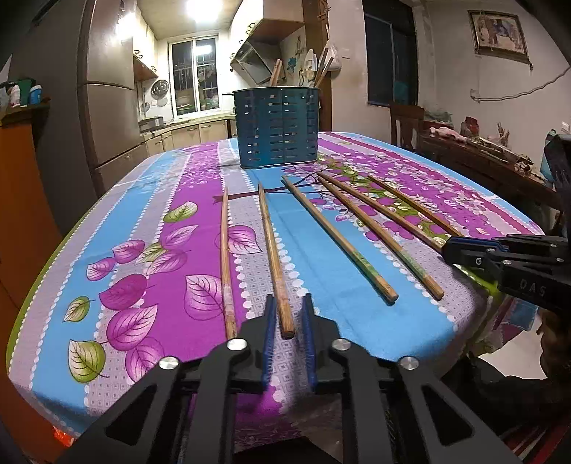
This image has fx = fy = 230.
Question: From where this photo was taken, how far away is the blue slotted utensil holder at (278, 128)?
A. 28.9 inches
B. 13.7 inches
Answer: B

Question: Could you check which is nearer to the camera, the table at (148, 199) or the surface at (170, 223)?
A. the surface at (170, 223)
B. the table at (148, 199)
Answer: A

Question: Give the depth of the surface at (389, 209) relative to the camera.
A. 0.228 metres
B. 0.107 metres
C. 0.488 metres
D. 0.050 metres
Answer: A

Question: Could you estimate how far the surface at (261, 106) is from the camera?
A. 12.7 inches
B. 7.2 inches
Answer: A

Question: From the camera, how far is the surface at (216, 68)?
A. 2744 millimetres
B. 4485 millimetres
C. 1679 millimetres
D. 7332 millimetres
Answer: A

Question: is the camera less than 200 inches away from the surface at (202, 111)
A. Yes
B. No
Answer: A

